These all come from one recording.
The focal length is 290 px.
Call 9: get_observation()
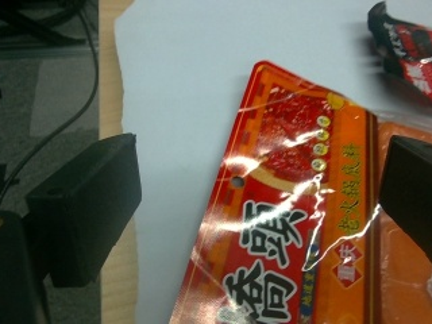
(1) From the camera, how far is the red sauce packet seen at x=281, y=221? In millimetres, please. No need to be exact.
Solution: It's about 152 mm away.
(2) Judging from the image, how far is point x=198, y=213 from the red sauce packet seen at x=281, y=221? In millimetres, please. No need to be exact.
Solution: It's about 45 mm.
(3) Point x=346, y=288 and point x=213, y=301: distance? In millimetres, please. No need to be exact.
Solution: Somewhere around 62 mm.
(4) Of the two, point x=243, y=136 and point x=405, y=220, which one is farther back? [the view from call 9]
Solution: My answer is point x=243, y=136.
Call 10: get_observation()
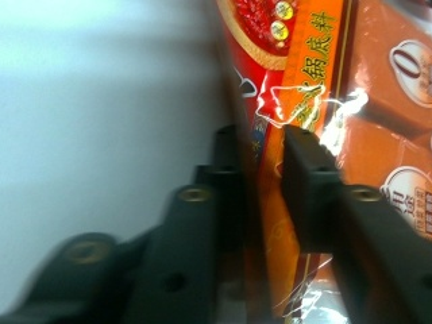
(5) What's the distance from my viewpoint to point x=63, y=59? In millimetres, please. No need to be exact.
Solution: Somewhere near 101 mm.
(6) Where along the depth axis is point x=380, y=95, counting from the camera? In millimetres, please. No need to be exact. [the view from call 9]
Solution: Point x=380, y=95 sits about 218 mm away.
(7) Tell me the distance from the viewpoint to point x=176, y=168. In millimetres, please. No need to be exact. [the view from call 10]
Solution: Approximately 106 mm.
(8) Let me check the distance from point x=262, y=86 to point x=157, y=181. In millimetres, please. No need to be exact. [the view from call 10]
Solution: Approximately 49 mm.
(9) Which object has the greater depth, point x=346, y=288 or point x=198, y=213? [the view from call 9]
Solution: The farther one is point x=198, y=213.
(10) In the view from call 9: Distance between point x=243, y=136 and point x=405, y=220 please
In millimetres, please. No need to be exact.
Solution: Around 109 mm, point to point.
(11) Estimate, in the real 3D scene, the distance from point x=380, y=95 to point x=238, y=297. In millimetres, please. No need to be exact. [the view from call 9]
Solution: Roughly 185 mm.
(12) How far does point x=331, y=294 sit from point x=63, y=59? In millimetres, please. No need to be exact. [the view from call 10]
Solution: They're about 114 mm apart.
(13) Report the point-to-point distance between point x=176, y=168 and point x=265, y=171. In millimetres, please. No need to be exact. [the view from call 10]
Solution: About 32 mm apart.
